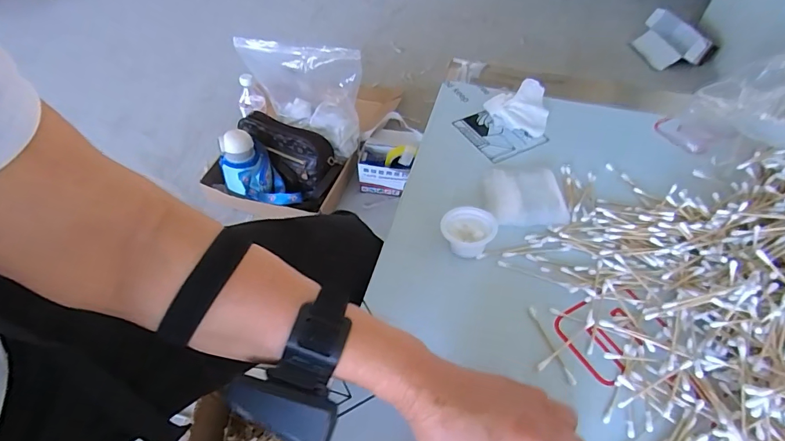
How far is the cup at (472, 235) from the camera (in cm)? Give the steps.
Edge pixels: (439, 226), (498, 226)
Real size ~ 6.1 cm
Size in the image = 498 - 439 = 59 px
Focal length ~ 430 px
Depth = focal length * real size / size in the image = 430 * 6.1 / 59 = 44.5 cm
